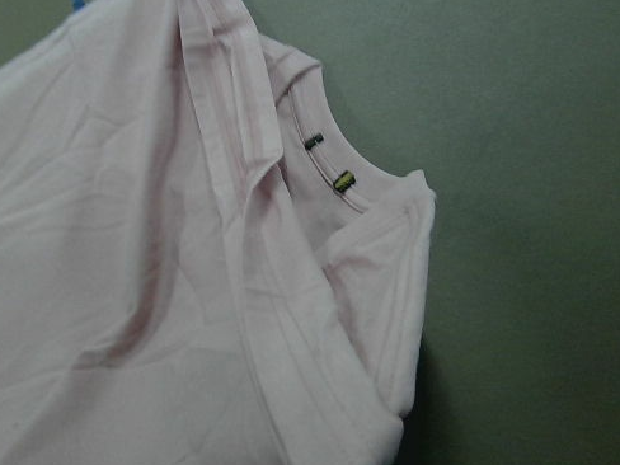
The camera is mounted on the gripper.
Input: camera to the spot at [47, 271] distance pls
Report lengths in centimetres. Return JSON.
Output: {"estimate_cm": 38.0}
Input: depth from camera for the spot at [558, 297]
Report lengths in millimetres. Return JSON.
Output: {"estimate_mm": 332}
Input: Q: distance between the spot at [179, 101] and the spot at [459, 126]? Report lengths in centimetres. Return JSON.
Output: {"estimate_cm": 18.2}
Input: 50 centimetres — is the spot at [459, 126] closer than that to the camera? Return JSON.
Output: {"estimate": true}
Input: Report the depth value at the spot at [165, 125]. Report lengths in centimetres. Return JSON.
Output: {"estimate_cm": 38.4}
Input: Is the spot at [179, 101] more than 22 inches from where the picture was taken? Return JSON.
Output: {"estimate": false}
